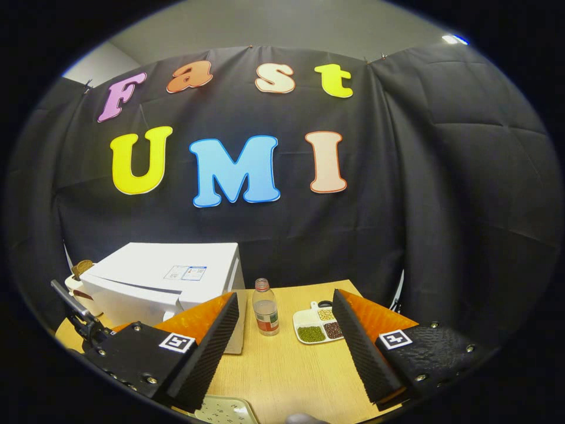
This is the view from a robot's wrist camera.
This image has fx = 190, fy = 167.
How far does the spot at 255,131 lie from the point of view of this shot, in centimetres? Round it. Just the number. 67
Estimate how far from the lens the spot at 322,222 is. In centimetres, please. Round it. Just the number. 75
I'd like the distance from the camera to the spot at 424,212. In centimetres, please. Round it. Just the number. 59
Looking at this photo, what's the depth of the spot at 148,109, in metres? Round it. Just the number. 0.56
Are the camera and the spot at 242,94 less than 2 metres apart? Yep
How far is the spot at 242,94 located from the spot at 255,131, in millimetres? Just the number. 218
